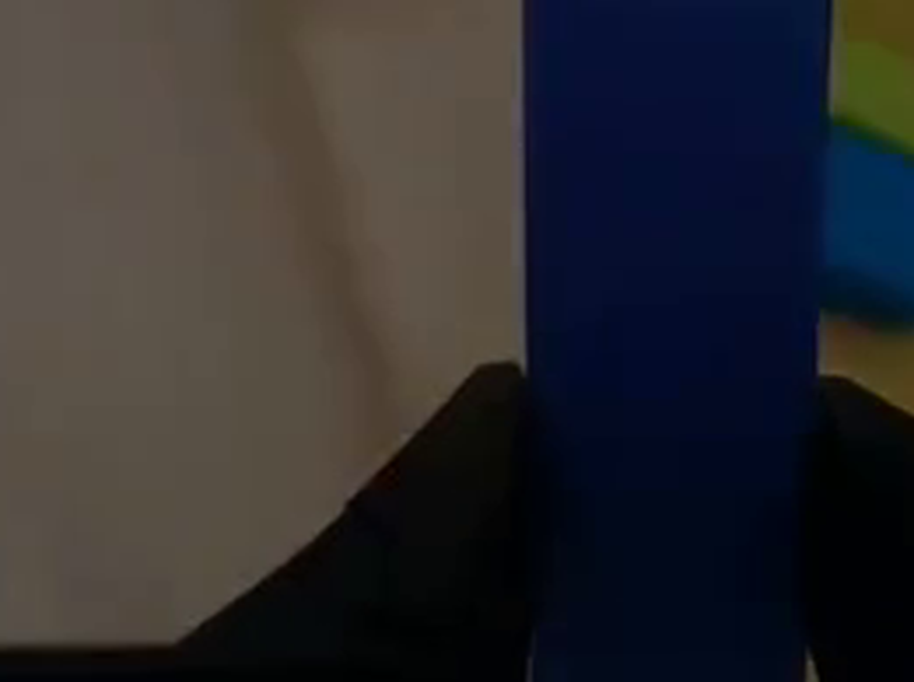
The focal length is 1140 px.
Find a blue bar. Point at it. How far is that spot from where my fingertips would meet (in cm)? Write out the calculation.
Where the fingertips would meet: pixel (680, 432), depth ≈ 11.0 cm
Blue bar: pixel (674, 334), depth ≈ 8.4 cm
Ahead = object depth - fingertip depth = 8.4 - 11.0 = -2.6 cm
Right of the fingertips ≈ -0.3 cm
Down from the fingertips ≈ -1.2 cm
Straight-line distance = sqrt(ahead^2 + right^2 + down^2) = sqrt((-2.6)^2 + (-0.3)^2 + (-1.2)^2) = 2.9 cm
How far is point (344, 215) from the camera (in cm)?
25.3
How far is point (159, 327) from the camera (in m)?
0.239
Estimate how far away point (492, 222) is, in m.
0.258
